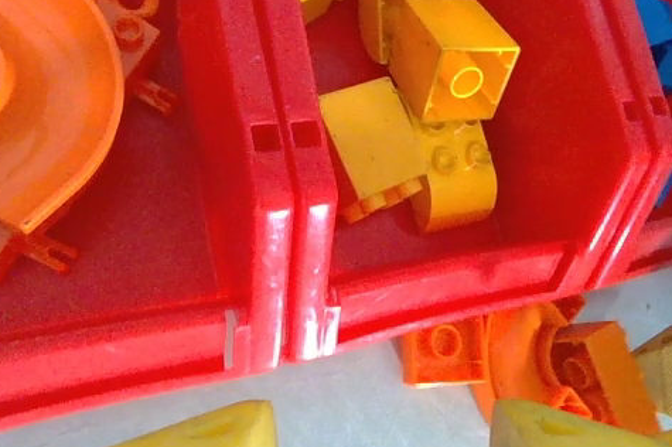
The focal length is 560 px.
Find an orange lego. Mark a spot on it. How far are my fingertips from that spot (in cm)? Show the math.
Where the fingertips would meet: pixel (382, 431), depth ≈ 9.3 cm
Orange lego: pixel (592, 357), depth ≈ 21.3 cm
Ahead = object depth − fingertip depth = 21.3 − 9.3 = 12.0 cm
Right of the fingertips ≈ 8.2 cm
Down from the fingertips ≈ 1.7 cm
Distance = √(ahead² + right² + down²) = √(12.0² + 8.2² + 1.7²) = 14.6 cm
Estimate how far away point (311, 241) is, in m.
0.138
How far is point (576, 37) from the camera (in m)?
0.192
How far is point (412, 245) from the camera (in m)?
0.224
